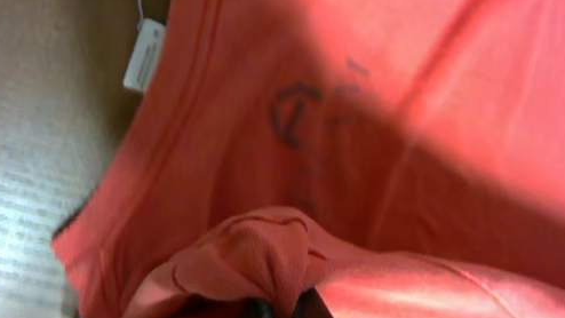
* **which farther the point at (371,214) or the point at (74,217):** The point at (371,214)
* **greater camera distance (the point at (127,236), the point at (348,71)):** The point at (348,71)
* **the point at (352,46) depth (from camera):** 227 millimetres
